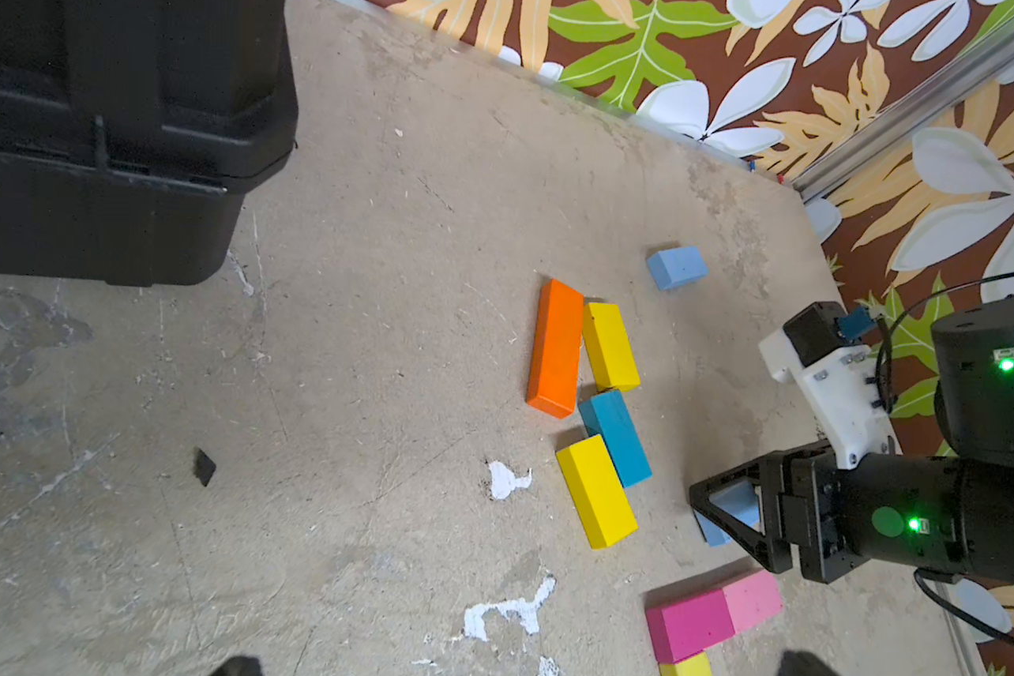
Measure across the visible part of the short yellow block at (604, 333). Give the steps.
Actual span ≈ 6.1 cm
Edge pixels: (596, 303), (620, 389)
Span in pixels = √((620 − 596)² + (389 − 303)²) = 89 px
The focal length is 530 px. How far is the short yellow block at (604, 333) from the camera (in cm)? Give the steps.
Depth = focal length × actual span ÷ span in pixels = 530 × 6.1 ÷ 89 = 36.3 cm
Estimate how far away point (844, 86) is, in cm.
62.0
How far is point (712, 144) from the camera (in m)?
0.664
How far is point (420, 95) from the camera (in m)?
0.382
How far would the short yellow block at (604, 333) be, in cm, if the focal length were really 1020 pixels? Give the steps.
Depth = focal length × actual span ÷ span in pixels = 1020 × 6.1 ÷ 89 = 69.9 cm
